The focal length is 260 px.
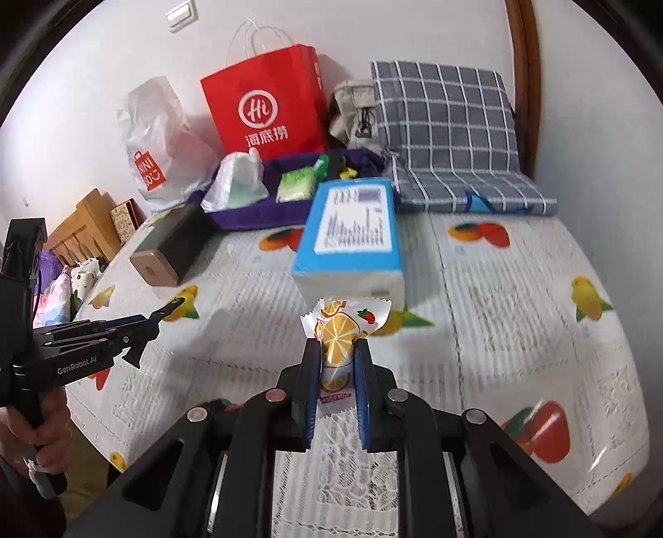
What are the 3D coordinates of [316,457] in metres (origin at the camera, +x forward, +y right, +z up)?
(0.150, -0.015, -0.125)

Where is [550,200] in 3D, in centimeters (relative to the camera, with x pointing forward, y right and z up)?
(27.3, 32.3, 12.3)

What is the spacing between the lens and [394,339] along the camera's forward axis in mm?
207

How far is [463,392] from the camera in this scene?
16.3 centimetres

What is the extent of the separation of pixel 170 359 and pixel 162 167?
43.8cm

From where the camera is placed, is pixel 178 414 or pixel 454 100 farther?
pixel 454 100

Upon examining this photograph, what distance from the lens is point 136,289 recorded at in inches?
12.77

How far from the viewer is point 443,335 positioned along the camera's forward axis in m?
0.200

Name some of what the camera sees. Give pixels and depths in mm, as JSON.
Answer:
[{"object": "blue tissue box", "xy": [352, 232], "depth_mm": 222}, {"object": "snack packet", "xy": [339, 331], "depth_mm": 119}]

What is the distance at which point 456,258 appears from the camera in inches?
10.15

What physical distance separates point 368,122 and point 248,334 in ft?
1.407

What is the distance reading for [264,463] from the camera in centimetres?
4.7

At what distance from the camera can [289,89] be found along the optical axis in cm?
38.0

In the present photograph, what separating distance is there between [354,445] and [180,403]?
0.164 meters

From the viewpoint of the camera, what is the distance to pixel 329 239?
0.220 metres

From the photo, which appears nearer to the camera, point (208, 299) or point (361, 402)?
point (361, 402)

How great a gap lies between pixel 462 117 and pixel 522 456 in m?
0.481
